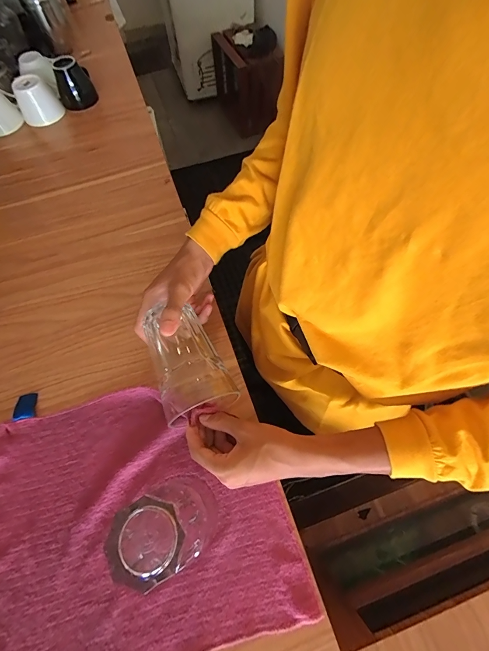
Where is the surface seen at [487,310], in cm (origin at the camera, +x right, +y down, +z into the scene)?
(15.0, -0.9, 19.3)

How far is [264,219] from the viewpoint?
42.8 cm

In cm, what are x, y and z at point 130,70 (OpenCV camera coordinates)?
(-28.1, -62.9, 76.9)

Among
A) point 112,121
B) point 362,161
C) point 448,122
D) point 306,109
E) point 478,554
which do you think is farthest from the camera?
point 112,121

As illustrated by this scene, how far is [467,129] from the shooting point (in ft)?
0.51

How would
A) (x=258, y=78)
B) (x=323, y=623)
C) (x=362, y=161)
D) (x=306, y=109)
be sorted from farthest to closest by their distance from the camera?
(x=258, y=78) > (x=323, y=623) > (x=306, y=109) > (x=362, y=161)

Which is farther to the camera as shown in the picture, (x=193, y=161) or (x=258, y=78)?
(x=193, y=161)

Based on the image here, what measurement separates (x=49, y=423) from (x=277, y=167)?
0.45 meters

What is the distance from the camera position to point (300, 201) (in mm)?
275

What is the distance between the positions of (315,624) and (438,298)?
1.136 ft

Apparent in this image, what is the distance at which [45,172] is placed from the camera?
2.087 ft

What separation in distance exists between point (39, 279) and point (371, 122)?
0.54 metres

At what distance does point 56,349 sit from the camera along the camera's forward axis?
1.527 ft

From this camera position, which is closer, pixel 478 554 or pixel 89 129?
pixel 478 554

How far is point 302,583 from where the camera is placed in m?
0.33

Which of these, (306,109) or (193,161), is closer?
(306,109)

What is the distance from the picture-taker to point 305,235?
0.29 m

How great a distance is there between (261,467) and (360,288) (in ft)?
0.67

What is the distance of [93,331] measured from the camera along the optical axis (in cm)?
47.6

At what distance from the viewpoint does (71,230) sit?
1.840ft

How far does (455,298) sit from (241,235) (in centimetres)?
27.2

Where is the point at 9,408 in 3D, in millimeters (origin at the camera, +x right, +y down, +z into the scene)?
(-324, 115, 432)

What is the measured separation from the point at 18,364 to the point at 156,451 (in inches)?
9.93
